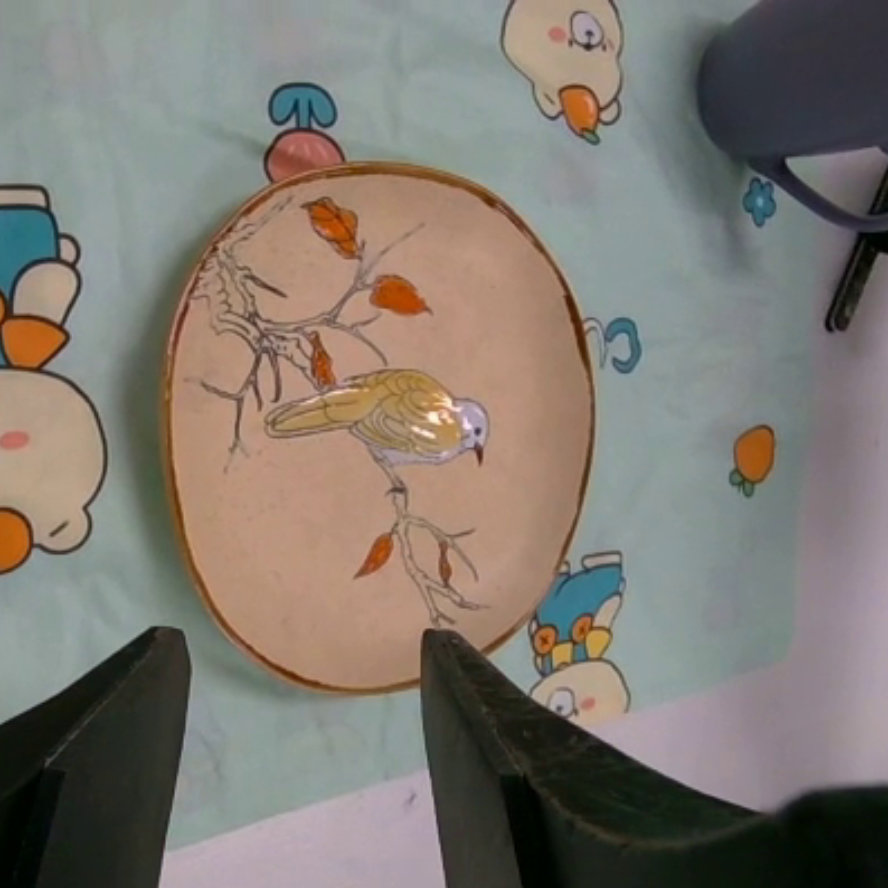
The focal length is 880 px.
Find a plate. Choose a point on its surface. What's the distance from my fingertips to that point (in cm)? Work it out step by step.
Where the fingertips would meet: pixel (298, 645), depth ~ 14.9 cm
Plate: pixel (379, 392), depth ~ 33.9 cm
Forward = object depth - fingertip depth = 33.9 - 14.9 = 19.0 cm
Right of the fingertips ~ 2.4 cm
Down from the fingertips ~ -7.7 cm
Total distance = sqrt(forward**2 + right**2 + down**2) = sqrt(19.0**2 + 2.4**2 + (-7.7)**2) = 20.6 cm
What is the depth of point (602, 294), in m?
0.41
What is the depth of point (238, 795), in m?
0.34
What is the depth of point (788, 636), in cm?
52.7
